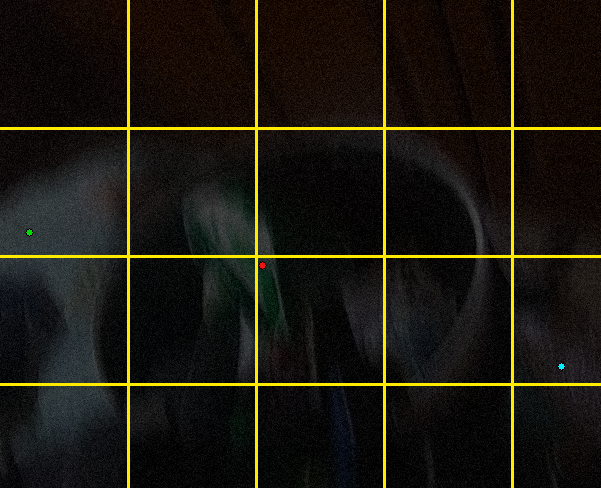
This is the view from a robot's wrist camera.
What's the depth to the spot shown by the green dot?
43.3 cm.
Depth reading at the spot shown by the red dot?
12.6 cm.
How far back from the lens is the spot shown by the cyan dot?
45.0 cm.
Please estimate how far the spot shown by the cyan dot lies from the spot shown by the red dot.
42.6 cm.
